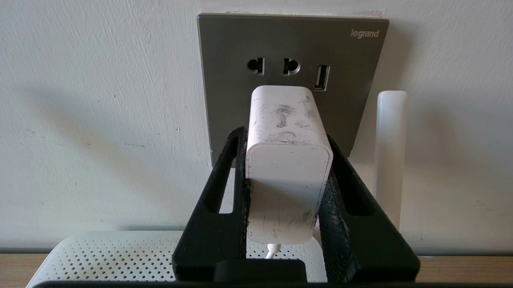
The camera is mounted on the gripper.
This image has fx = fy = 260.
<question>In this image, is the adapter narrower than 0.02 meters?</question>
<answer>nope</answer>
<question>Whats the length of the adapter
(Unit: meters)</question>
<answer>0.075 meters</answer>
<question>Depth estimate for the router, please. (Unit: meters)</question>
<answer>0.193 meters</answer>
